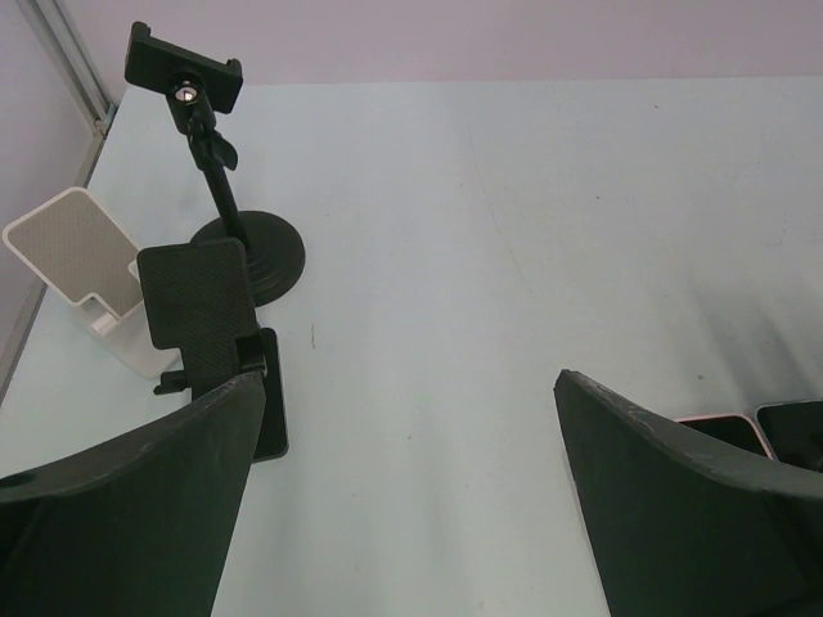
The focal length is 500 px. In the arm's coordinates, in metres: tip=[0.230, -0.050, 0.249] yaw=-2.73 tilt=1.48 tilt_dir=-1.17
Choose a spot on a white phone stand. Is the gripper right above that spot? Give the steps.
White phone stand: at (70, 243)
Going straight down, the gripper lands at: (404, 533)
Gap right in the image ≈ -0.246 m
Gap up in the image ≈ 0.179 m
Image right, in the arm's axes = (cos(yaw), sin(yaw)) = (cos(-2.73), sin(-2.73)) = (-0.916, -0.400)
Image up, in the arm's axes = (-sin(yaw), cos(yaw)) = (0.400, -0.916)
Move = gap right × image right + gap up × image up = -0.246 × (-0.916, -0.400) + 0.179 × (0.400, -0.916) = (0.297, -0.066) m
New position = tip + move = (0.230, -0.050) + (0.297, -0.066) = (0.527, -0.116) m
Length of the move = √(0.297² + (-0.066)²) = 0.304 m
Lined up (within 0.02 m)? 0.304 ≥ 0.02, so no
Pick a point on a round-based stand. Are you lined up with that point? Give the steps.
Round-based stand: at (275, 257)
Going straight down, the gripper lands at: (404, 533)
Gap right in the image ≈ -0.121 m
Gap up in the image ≈ 0.240 m
Image right, in the arm's axes = (cos(yaw), sin(yaw)) = (cos(-2.73), sin(-2.73)) = (-0.916, -0.400)
Image up, in the arm's axes = (-sin(yaw), cos(yaw)) = (0.400, -0.916)
Move = gap right × image right + gap up × image up = -0.121 × (-0.916, -0.400) + 0.240 × (0.400, -0.916) = (0.207, -0.171) m
New position = tip + move = (0.230, -0.050) + (0.207, -0.171) = (0.437, -0.221) m
Length of the move = √(0.207² + (-0.171)²) = 0.268 m
Lined up (within 0.02 m)? 0.268 ≥ 0.02, so no
